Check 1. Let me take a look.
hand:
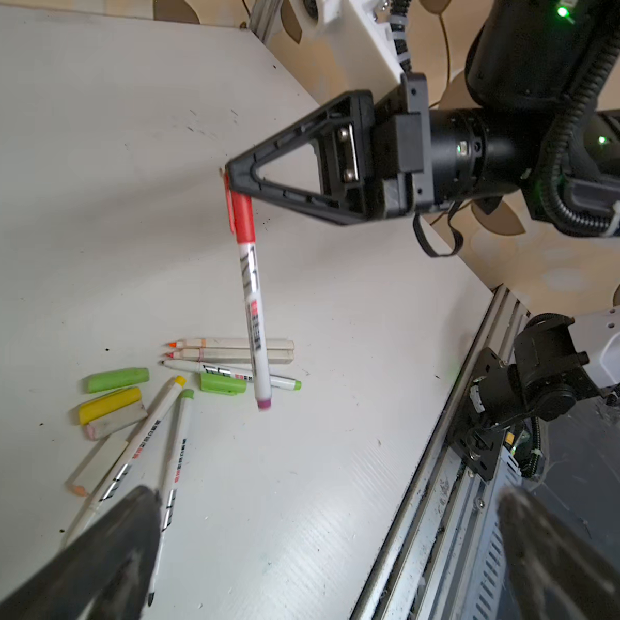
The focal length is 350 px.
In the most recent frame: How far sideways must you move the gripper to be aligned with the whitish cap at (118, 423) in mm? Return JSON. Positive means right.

{"right_mm": -157}

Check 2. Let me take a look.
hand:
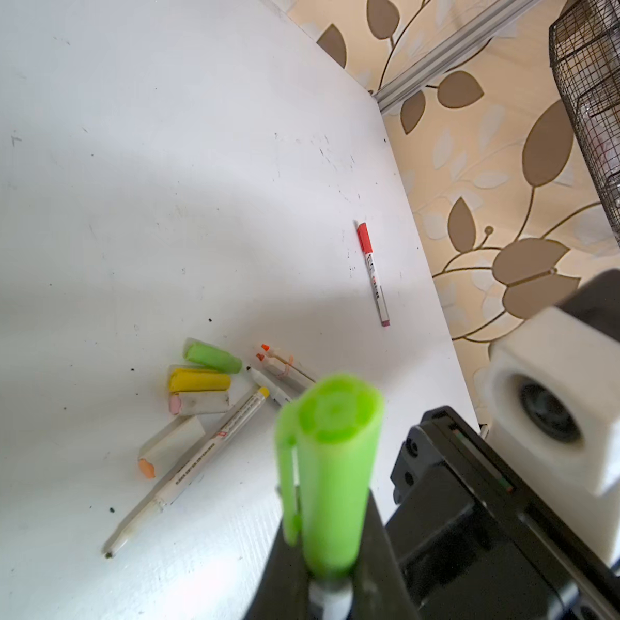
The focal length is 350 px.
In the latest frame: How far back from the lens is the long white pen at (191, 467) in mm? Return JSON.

{"estimate_mm": 208}

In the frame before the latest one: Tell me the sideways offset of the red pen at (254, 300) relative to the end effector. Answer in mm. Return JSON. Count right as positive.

{"right_mm": -42}

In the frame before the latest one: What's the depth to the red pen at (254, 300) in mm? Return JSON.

{"estimate_mm": 199}

